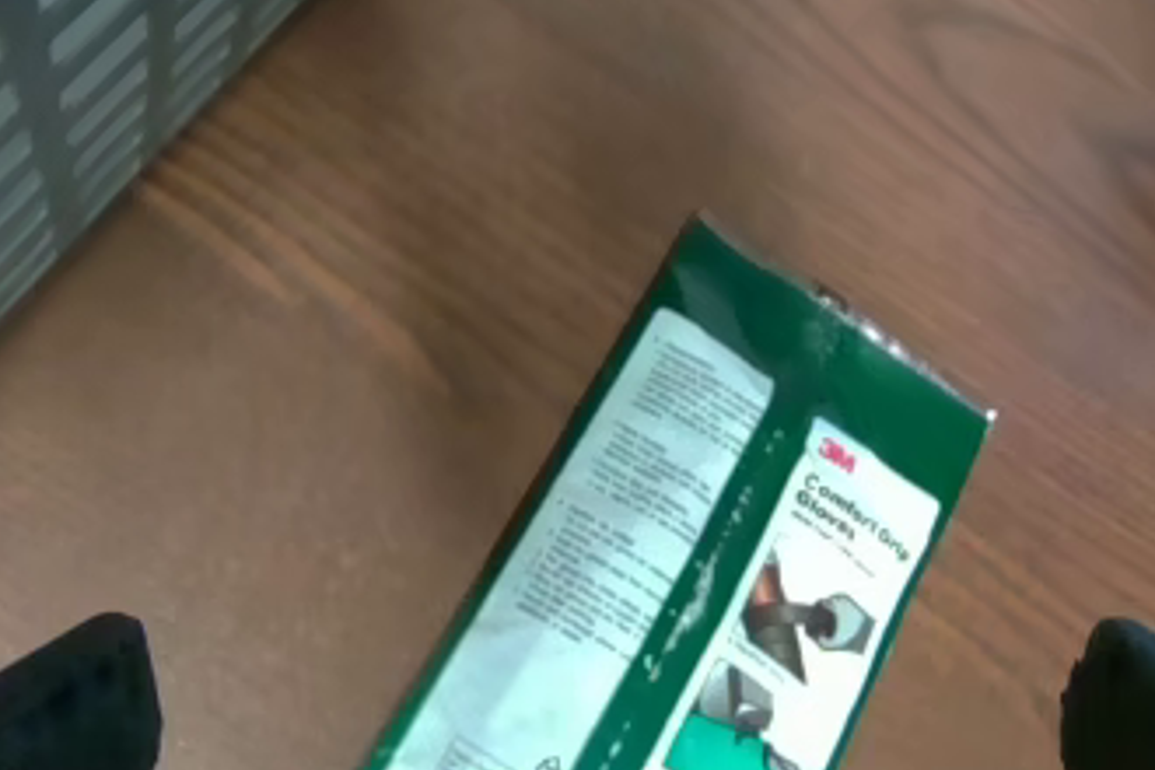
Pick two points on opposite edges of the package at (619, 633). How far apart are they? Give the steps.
Physical span ~ 13.6 cm
Endpoints: (495, 560), (838, 764)
Span in the image = sqrt((838 - 495)**2 + (764 - 560)**2) = 399 px
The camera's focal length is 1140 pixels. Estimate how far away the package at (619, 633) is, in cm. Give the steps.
Depth = focal length * physical span / span in the image = 1140 * 13.6 / 399 = 38.9 cm
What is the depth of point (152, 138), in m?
0.322
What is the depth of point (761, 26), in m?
0.479
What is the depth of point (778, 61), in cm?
47.6
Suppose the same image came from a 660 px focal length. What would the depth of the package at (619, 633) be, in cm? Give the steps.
Depth = focal length * physical span / span in the image = 660 * 13.6 / 399 = 22.5 cm
